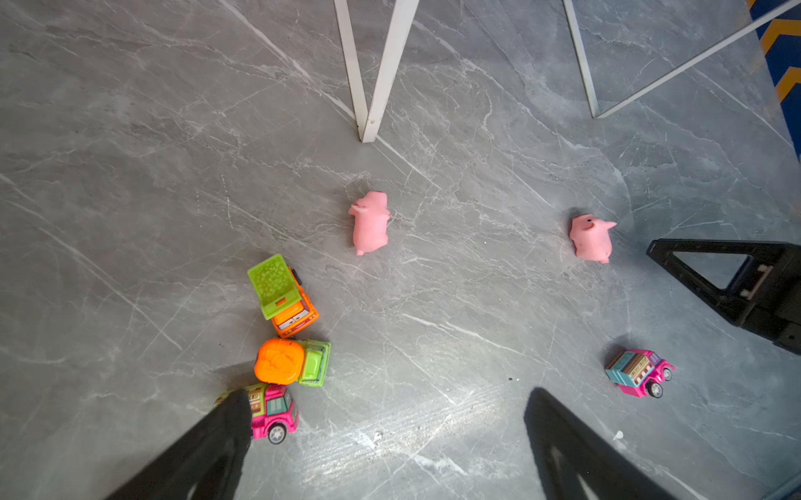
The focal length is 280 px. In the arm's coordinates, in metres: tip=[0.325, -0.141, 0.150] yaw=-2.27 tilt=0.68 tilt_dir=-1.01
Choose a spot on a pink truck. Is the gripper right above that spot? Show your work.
Pink truck: at (638, 370)
Spot straight below the gripper: (345, 344)
Gap right in the picture: about 0.273 m
Gap up in the picture: about -0.030 m
Picture right, in the arm's axes = (cos(yaw), sin(yaw)) = (cos(-2.27), sin(-2.27)) = (-0.644, -0.765)
Picture up, in the arm's axes = (-sin(yaw), cos(yaw)) = (0.765, -0.644)
Move = gap right * picture right + gap up * picture up = 0.273 * (-0.644, -0.765) + (-0.030) * (0.765, -0.644) = (-0.199, -0.190) m
Goal = tip + move = (0.325, -0.141) + (-0.199, -0.190) = (0.126, -0.331) m
Distance to move = sqrt((-0.199)^2 + (-0.190)^2) = 0.275 m
Lined up (within 0.02 m)? 0.275 >= 0.02, so no
